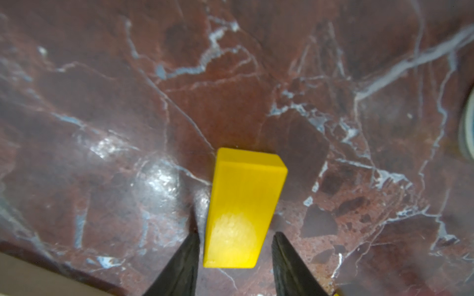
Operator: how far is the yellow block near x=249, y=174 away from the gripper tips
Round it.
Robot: 5 centimetres
